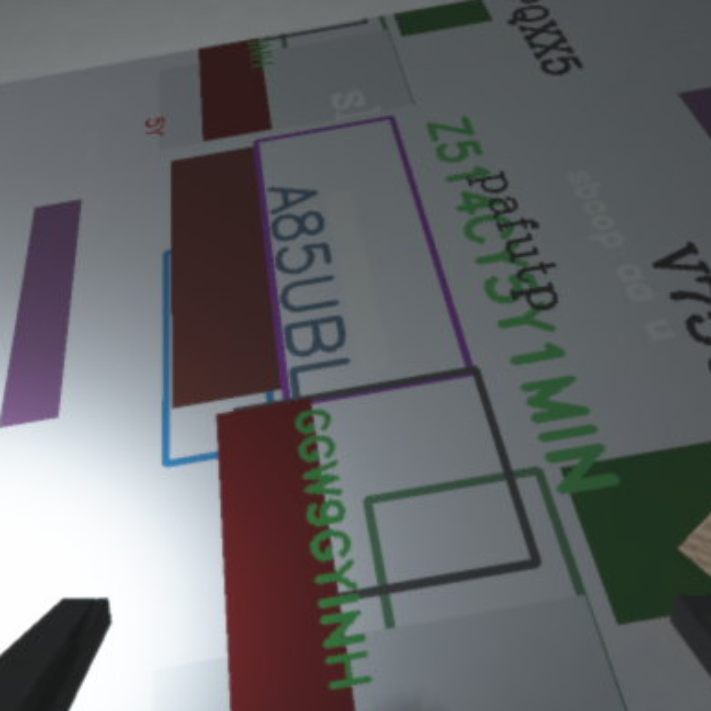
- Under 46 cm from the camera, the spot at column 206, row 498? Answer yes or no.
- yes
- For this image, determine the depth of the spot at column 542, row 265. Answer in a sentence.
- Along the camera's viewing axis, the spot at column 542, row 265 is 24.1 cm out.
- Judging from the image, how far is the spot at column 542, row 265 from the spot at column 206, row 498? Answer in a sentence.
- The vector from the spot at column 542, row 265 to the spot at column 206, row 498 has a length of 14.7 cm.
- Any idea how far the spot at column 522, row 706 is from the spot at column 476, row 509? Answer in a sentence.
- Going straight from the spot at column 522, row 706 to the spot at column 476, row 509 covers 5.3 cm.
- Tell me if the spot at column 476, row 509 is nearer to the camera than 50 cm. Answer yes or no.
- yes
- When you look at this picture and think about how far things are from the camera, which would you say is nearer, the spot at column 195, row 632 or the spot at column 315, row 338? Answer in a sentence.
- Out of the spot at column 195, row 632 and the spot at column 315, row 338, closest to the camera is the spot at column 195, row 632.
- What depth does the camera see the spot at column 259, row 598 at? Answer in a sentence.
- From the look of it, the spot at column 259, row 598 is 17.9 cm from the camera.
